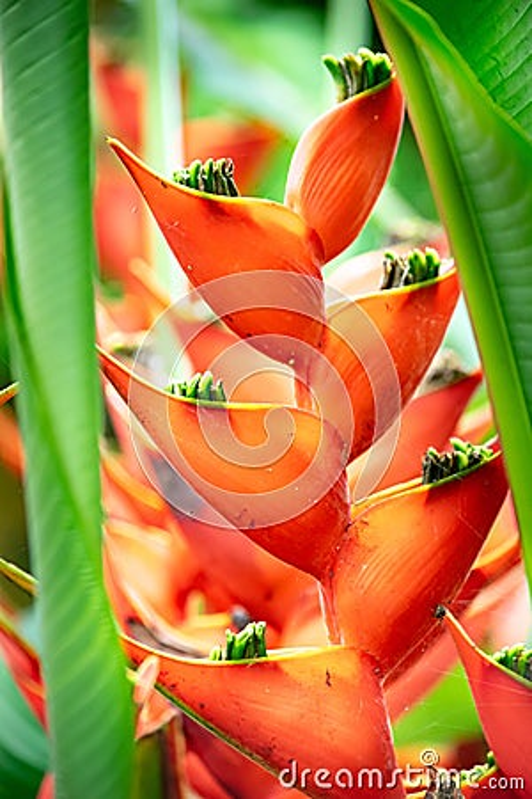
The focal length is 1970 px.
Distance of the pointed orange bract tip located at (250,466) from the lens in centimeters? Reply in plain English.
Around 65.7 centimeters.

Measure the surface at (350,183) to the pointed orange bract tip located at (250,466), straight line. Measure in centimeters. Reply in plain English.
~10.4 centimeters

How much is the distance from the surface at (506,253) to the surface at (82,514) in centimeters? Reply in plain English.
Approximately 15.3 centimeters.

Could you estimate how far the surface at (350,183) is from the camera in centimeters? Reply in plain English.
Estimated at 67.7 centimeters.

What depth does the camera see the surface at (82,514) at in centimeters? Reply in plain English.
Maybe 60.3 centimeters.

